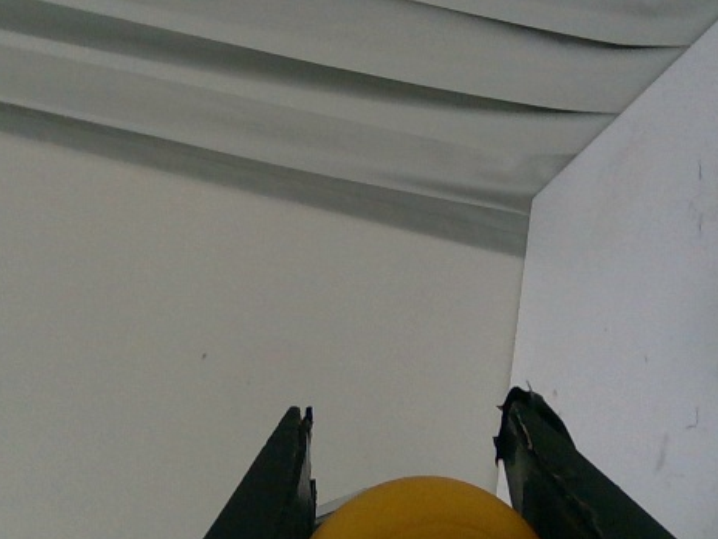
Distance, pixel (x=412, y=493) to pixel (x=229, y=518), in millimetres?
23

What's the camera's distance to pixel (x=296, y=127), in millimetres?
778

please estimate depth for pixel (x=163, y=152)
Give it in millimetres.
880

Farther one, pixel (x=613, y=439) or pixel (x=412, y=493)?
pixel (x=613, y=439)

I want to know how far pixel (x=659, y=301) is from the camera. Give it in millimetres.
548

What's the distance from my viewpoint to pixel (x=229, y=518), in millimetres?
71

